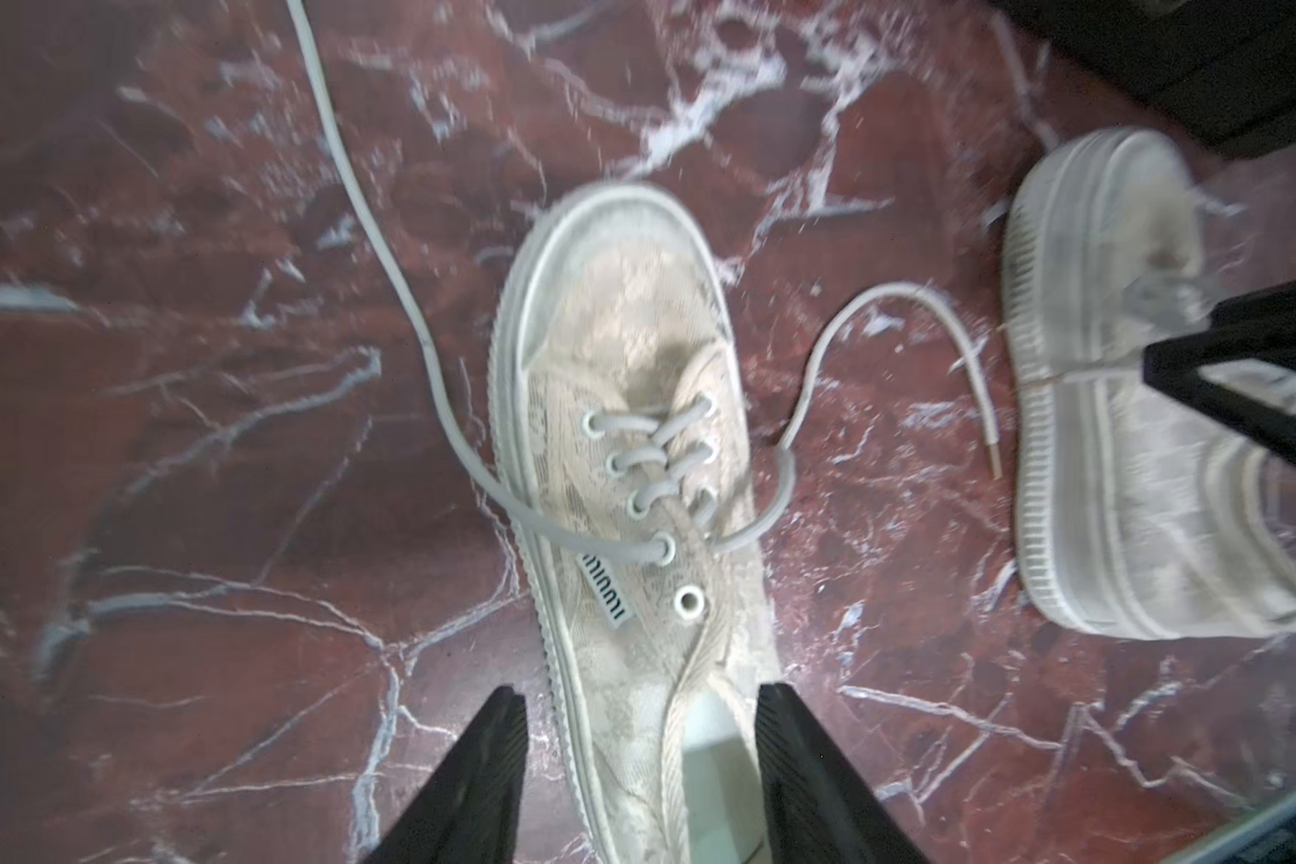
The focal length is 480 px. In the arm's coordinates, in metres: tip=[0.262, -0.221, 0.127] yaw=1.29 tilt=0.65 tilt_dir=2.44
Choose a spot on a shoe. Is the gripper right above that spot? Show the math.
Shoe: at (1148, 550)
Spot straight below the gripper: (581, 620)
Offset right in the image ~ 0.260 m
Offset up in the image ~ 0.012 m
Image right, in the arm's axes = (cos(yaw), sin(yaw)) = (cos(1.29), sin(1.29)) = (0.277, 0.961)
Image up, in the arm's axes = (-sin(yaw), cos(yaw)) = (-0.961, 0.277)
Move = offset right * image right + offset up * image up = 0.260 * (0.277, 0.961) + 0.012 * (-0.961, 0.277) = (0.060, 0.253) m
New position = tip + move = (0.262, -0.221) + (0.060, 0.253) = (0.322, 0.032) m
Distance to move = sqrt(0.060**2 + 0.253**2) = 0.260 m
Lined up (within 0.02 m)? 0.260 >= 0.02, so no
